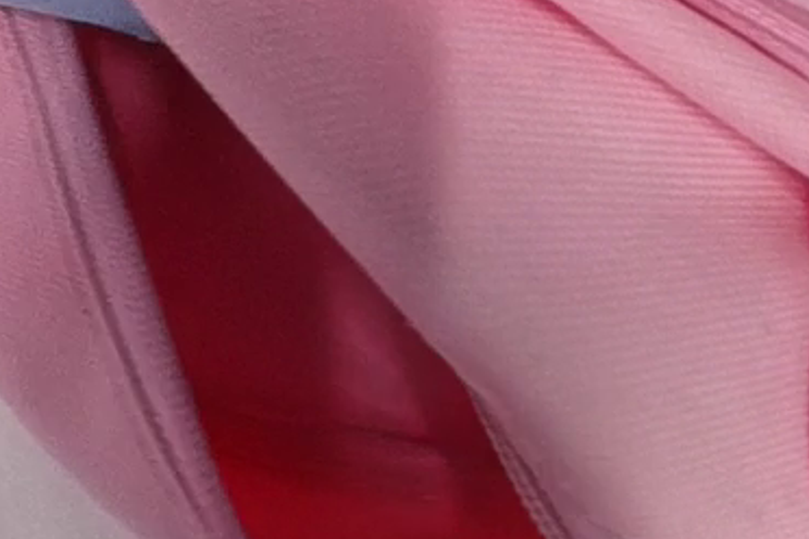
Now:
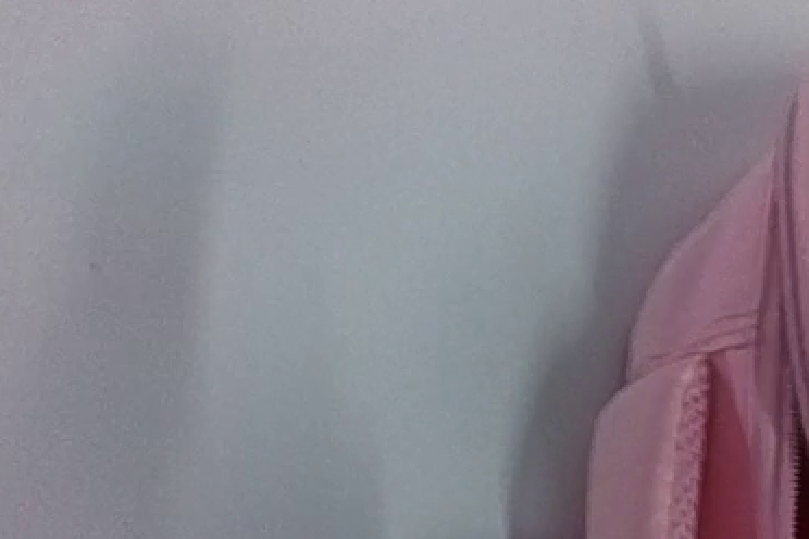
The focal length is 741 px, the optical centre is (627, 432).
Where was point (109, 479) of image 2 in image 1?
out of view
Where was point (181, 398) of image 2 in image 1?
out of view
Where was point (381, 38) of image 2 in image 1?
out of view
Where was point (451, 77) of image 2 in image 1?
out of view
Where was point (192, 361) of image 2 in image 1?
out of view
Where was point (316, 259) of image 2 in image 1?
out of view
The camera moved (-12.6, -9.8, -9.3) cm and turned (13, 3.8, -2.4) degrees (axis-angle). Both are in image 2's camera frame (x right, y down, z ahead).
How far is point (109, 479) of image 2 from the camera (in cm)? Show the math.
In image 1: out of view, so can't triangulate
Depth ≈ 15.8 cm
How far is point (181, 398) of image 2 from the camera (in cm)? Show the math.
In image 1: out of view, so can't triangulate
Depth ≈ 17.0 cm
